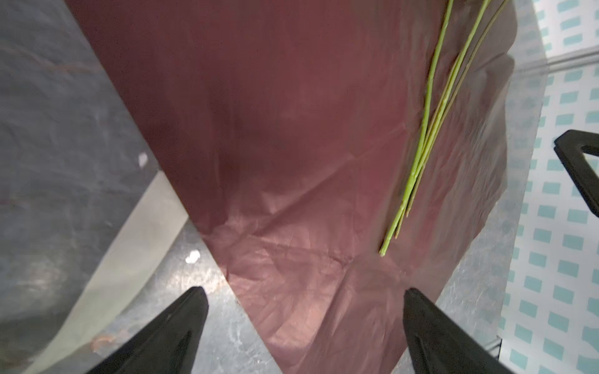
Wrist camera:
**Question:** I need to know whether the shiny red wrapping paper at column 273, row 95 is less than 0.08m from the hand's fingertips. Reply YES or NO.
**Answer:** NO.

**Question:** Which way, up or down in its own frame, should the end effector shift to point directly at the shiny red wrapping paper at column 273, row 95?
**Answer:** Up.

